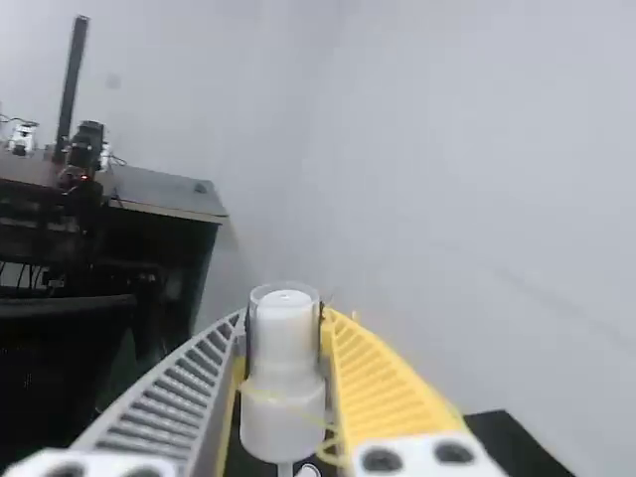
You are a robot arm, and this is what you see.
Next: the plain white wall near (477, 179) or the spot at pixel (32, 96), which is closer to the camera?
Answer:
The nearer one is the plain white wall near (477, 179).
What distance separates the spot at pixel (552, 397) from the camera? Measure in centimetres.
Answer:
Maybe 77.1 cm.
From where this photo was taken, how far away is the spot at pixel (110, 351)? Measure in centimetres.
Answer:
Estimated at 53.2 cm.
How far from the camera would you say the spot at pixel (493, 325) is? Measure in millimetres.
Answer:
Its depth is about 904 mm.
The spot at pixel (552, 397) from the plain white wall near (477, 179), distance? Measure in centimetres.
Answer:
It comes to 46.3 cm.
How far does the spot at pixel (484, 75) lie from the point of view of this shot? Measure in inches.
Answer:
It's about 40.8 in away.
